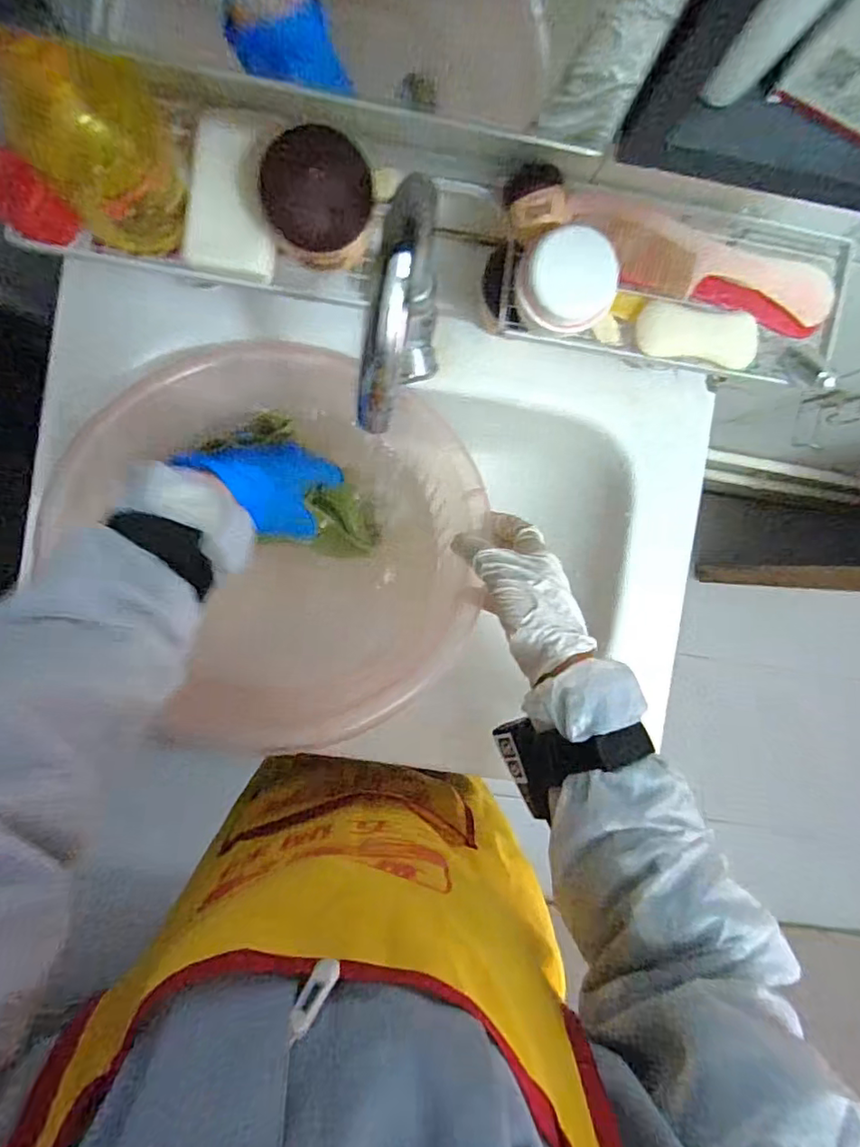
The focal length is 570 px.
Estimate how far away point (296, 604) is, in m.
0.446
